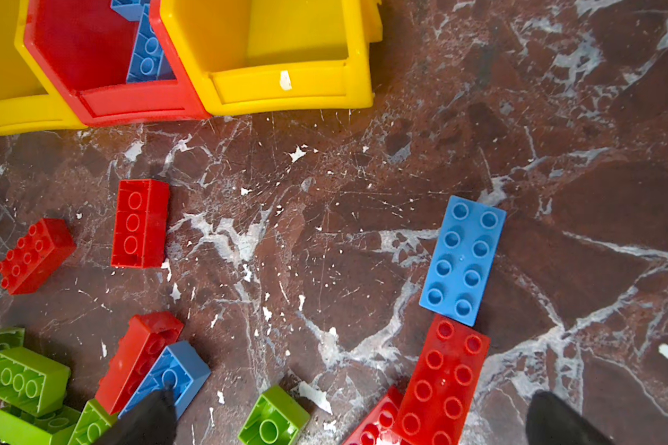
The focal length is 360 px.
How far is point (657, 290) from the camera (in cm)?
19.3
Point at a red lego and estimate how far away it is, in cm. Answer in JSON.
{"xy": [42, 249], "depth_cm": 30.3}
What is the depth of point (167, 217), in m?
0.30
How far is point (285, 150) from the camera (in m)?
0.27
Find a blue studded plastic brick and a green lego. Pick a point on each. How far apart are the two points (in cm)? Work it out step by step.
Blue studded plastic brick: at (474, 223), depth: about 20.7 cm
Green lego: at (276, 421), depth: about 22.6 cm
Difference across the image: about 16.7 cm
Depth difference = 22.6 - 20.7 = 1.9 cm
Distance = sqrt(difference across the image^2 + depth difference^2) = sqrt(16.7^2 + 1.9^2) = 16.8 cm
